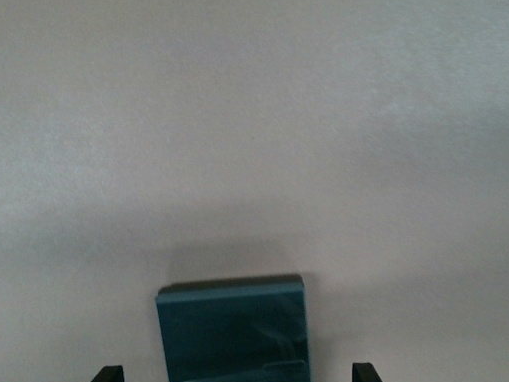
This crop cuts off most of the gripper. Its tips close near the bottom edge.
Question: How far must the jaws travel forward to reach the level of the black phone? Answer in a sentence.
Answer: The approach-axis offset between the TCP and the black phone is 0.7 inches.

